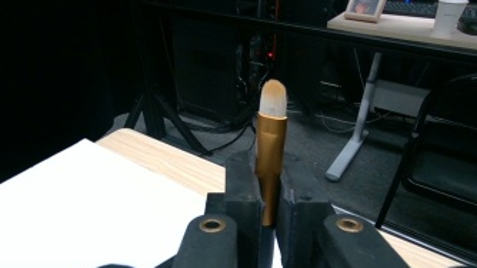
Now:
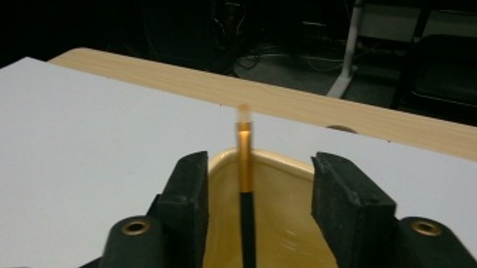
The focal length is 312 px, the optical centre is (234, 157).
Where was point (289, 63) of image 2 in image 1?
[304, 120]
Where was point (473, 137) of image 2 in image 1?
[434, 265]
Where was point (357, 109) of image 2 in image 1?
hidden
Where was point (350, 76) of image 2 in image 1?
[360, 141]
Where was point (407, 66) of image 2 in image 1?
[407, 153]
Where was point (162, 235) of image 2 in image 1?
on the gripper
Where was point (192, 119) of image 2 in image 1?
hidden
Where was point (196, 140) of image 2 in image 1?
hidden
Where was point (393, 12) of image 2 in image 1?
[403, 90]
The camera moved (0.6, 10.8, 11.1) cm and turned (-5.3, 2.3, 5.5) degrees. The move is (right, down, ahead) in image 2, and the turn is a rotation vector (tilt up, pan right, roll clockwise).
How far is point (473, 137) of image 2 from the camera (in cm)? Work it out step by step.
Same point in image 1: (434, 265)
Lens distortion: small
With the camera's turn undone = (434, 265) rotated by (5.3, -2.3, -5.5) degrees = (420, 214)
Shift in y = 214 - 137 = 77 px
Pixels from centre = 214 - 157 = 57 px
Depth = (focal length * move down - pixels from centre * move ahead) / shift = (312 * 10.8 - 57 * 11.1) / 77 = (3369.6 - 632.7) / 77 = 2736.9 / 77 = 35.5 cm
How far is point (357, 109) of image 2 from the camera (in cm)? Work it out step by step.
Same point in image 1: hidden, so can't triangulate
Depth ~ 40.6 cm
